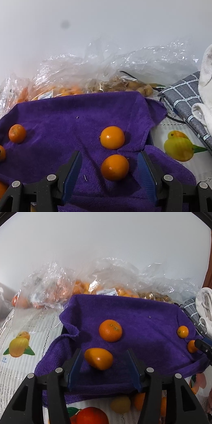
**By how much does the camera's distance to pixel column 20, row 118 exceed its distance to the grey checked cloth at column 197, row 126?
A. 123 mm
B. 178 mm**
A. 123 mm

**camera to pixel column 53, row 192 distance pls
A. 57 mm
B. 121 mm**
A. 57 mm

**how far away is pixel column 134, row 15 from pixel column 110, row 191
A. 281 mm
B. 197 mm
C. 400 mm
D. 569 mm**
C. 400 mm

